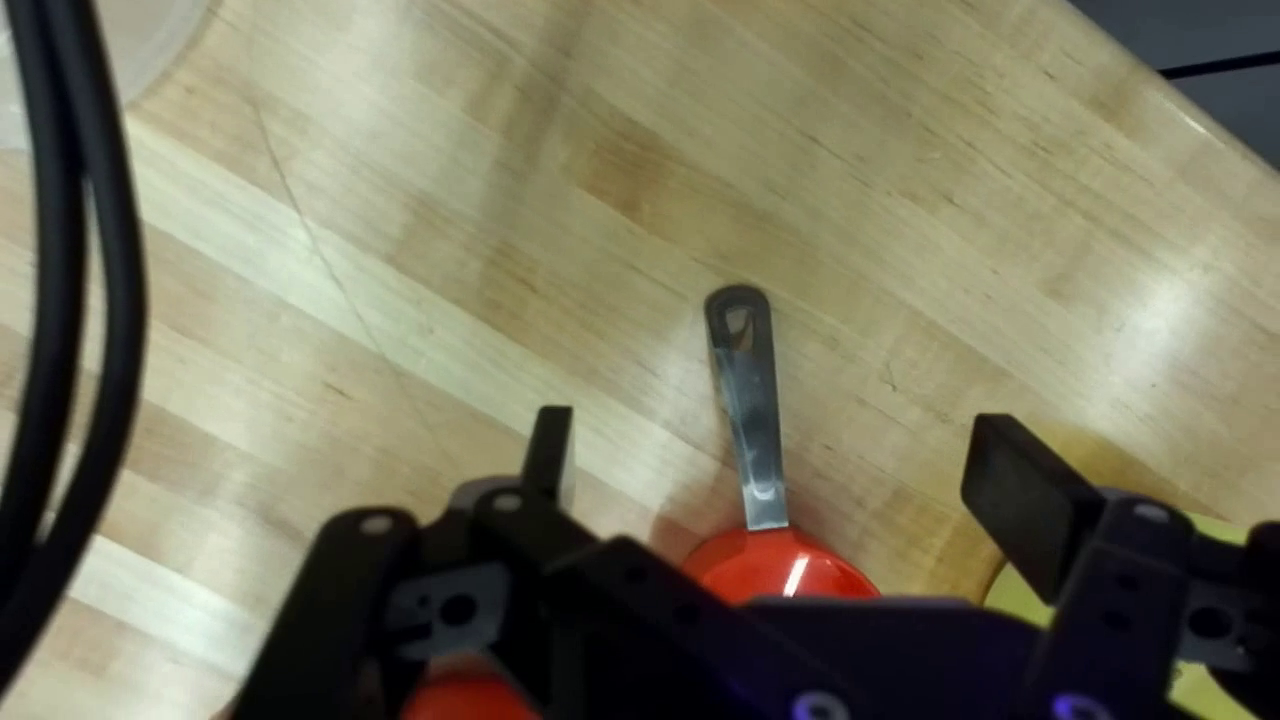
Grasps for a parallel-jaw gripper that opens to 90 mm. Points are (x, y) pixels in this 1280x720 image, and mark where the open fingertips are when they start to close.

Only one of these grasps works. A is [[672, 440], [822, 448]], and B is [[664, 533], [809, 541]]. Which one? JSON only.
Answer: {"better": "A", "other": "finger_hits_object"}

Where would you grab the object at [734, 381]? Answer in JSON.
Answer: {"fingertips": [[692, 437], [805, 426]]}

